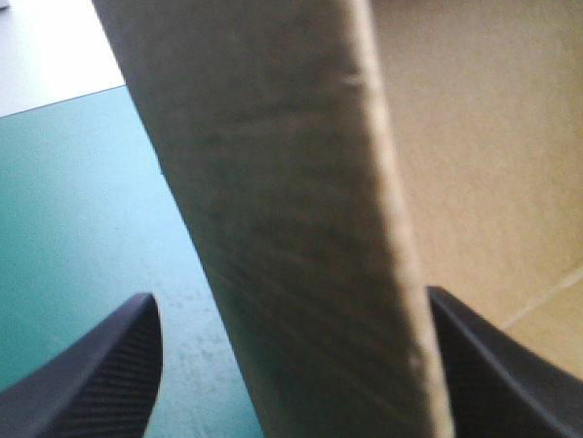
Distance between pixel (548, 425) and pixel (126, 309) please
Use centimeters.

8.0

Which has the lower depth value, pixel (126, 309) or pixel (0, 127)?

pixel (126, 309)

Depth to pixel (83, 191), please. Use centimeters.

45.1

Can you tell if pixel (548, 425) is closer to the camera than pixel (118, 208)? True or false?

true

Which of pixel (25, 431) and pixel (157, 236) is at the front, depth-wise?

pixel (25, 431)

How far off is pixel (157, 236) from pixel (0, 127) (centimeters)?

19.9

